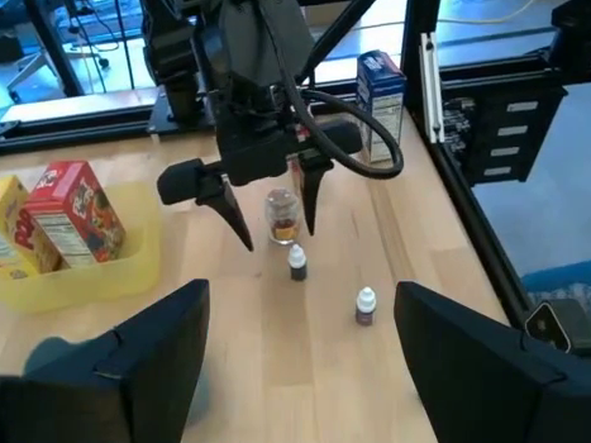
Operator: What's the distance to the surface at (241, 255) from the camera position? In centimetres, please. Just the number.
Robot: 48.2
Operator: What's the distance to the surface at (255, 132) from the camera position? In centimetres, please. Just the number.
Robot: 32.0
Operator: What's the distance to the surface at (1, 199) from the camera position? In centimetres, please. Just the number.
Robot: 39.3
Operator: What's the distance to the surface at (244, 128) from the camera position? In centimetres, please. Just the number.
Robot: 32.5
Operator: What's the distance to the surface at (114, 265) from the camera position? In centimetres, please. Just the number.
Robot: 40.4
